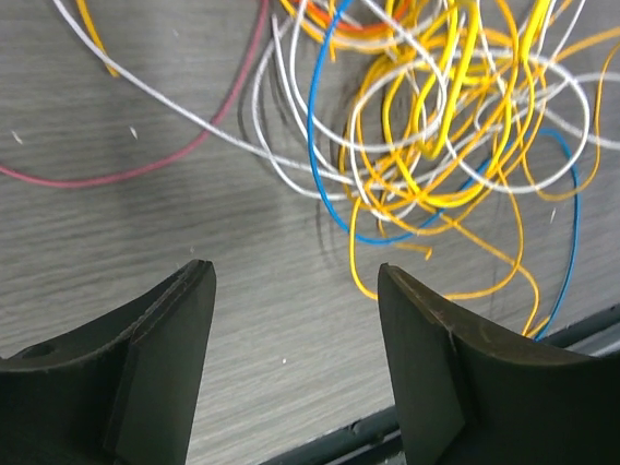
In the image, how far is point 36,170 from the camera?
13.7 cm

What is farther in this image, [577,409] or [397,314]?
[397,314]

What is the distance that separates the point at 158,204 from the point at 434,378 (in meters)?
0.115

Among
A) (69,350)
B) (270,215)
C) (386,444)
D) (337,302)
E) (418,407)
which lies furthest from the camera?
(386,444)

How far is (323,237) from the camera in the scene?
197mm

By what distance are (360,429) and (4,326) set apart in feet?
0.691

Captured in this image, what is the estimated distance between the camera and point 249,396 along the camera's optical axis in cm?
20.6

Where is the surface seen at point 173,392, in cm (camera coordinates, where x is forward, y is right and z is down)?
(10.2, -3.3, 3.8)

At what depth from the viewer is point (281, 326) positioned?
0.661 ft

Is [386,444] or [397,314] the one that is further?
[386,444]

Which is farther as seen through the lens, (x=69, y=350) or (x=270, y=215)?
(x=270, y=215)

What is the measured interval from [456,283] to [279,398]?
0.119 metres

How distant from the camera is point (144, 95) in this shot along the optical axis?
0.145m

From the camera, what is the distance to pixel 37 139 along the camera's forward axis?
13.4 cm

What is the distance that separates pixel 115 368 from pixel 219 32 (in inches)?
4.81

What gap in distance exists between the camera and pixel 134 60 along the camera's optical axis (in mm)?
140

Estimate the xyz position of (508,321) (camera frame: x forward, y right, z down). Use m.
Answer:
(0.286, 0.131, 0.059)

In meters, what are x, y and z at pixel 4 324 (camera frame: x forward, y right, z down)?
(0.146, -0.106, 0.032)

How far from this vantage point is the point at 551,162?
25.7 centimetres

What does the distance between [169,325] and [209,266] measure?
4.8cm

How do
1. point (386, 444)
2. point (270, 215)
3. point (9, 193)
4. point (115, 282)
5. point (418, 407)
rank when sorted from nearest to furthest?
point (418, 407)
point (9, 193)
point (115, 282)
point (270, 215)
point (386, 444)

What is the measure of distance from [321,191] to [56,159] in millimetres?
92

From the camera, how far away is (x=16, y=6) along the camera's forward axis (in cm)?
12.1
